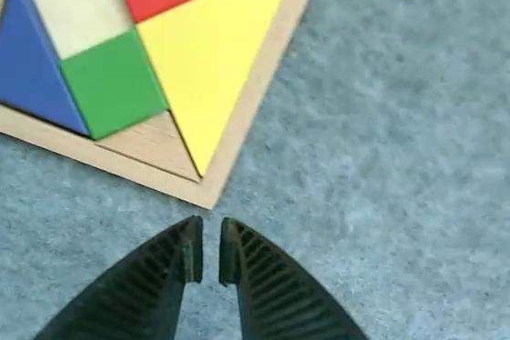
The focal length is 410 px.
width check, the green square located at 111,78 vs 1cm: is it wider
Yep.
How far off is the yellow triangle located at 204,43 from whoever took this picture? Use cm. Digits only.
16.3
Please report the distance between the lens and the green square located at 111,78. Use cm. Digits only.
16.7
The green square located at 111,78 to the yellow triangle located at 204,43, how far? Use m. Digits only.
0.040
